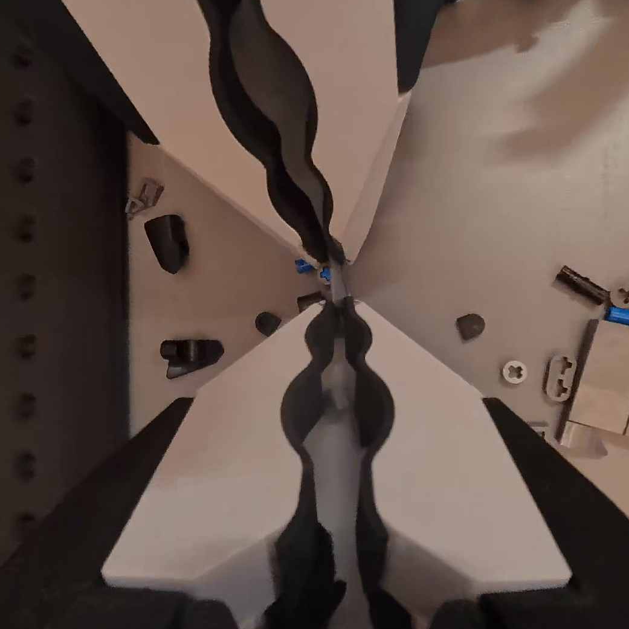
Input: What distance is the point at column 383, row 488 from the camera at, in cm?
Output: I'd say 7.4 cm.
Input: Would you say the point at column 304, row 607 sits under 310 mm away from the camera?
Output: yes
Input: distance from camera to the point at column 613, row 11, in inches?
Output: 6.3 in, roughly.
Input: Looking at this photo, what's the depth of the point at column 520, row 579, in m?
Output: It's about 0.060 m away.
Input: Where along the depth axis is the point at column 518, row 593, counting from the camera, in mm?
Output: About 59 mm.
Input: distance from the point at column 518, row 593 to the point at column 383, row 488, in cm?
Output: Best guess: 2.3 cm.
